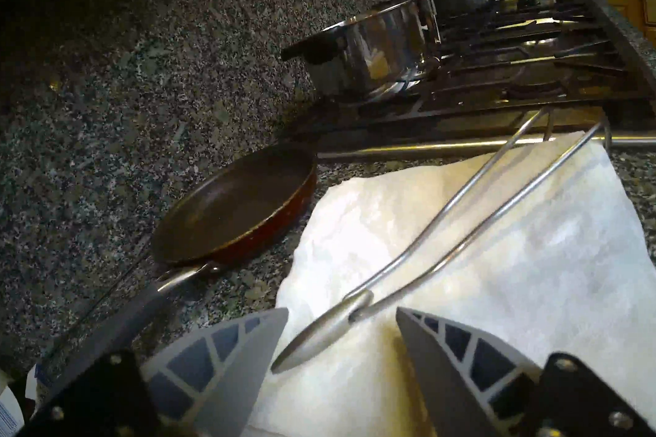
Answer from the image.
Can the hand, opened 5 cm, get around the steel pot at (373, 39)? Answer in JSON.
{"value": false}
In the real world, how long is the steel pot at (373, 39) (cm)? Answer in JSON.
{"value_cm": 17.9}
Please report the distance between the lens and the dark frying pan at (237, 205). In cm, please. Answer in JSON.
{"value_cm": 36.5}
